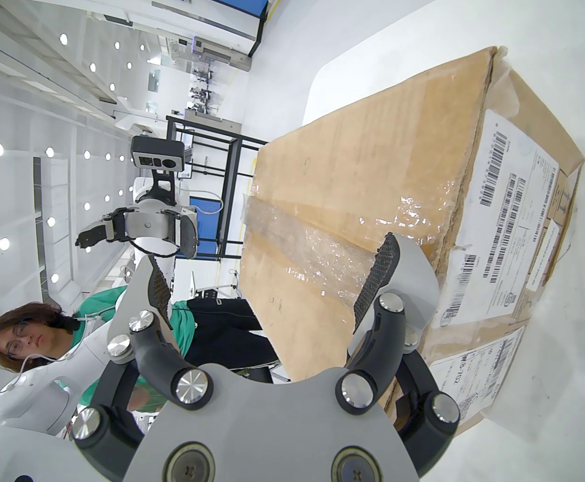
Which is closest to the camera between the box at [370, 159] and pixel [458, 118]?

pixel [458, 118]

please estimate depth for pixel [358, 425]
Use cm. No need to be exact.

approximately 5 cm

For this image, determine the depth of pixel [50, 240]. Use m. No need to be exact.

approximately 3.53 m

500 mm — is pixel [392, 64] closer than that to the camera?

yep

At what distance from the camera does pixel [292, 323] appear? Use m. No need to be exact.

approximately 0.22 m

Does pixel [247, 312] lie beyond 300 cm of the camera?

nope

